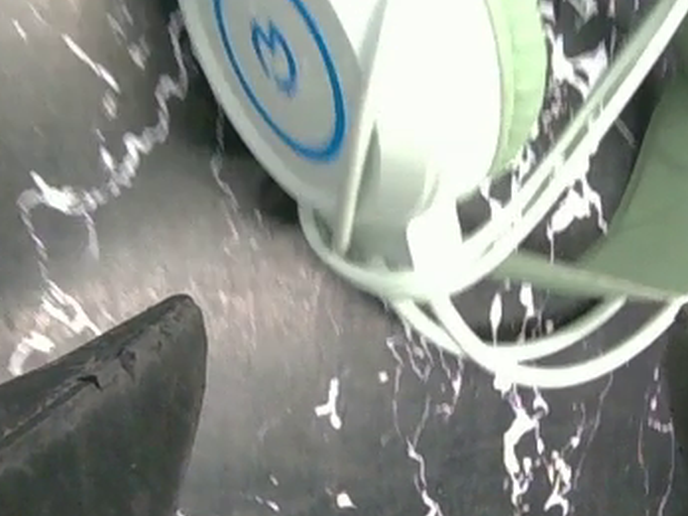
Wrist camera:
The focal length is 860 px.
The spot at pixel x=583, y=116 has a depth from the camera of 21.9 cm.
Between the spot at pixel x=18, y=14 and the spot at pixel x=137, y=229, the distance is 6.3 cm.
Seen from the camera, the spot at pixel x=137, y=229 lies at a depth of 24.6 cm.
The difference in camera distance, the spot at pixel x=556, y=409 minus the spot at pixel x=500, y=100, is 15.0 cm.
Measured from the camera, the spot at pixel x=613, y=334 is 33.7 cm away.
